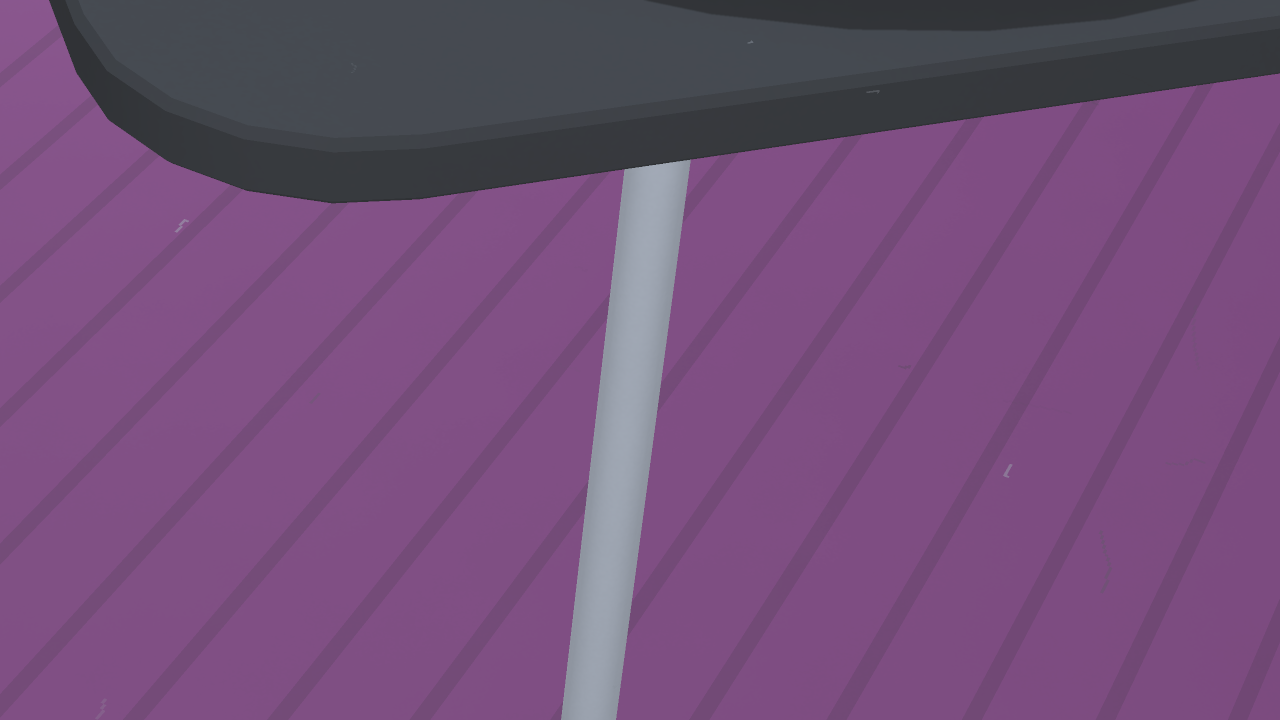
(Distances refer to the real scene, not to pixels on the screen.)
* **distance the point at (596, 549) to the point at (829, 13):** 17.8 centimetres
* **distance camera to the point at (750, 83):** 29.1 centimetres
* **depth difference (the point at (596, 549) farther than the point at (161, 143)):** 18.2 centimetres
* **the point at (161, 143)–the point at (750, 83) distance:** 6.0 centimetres
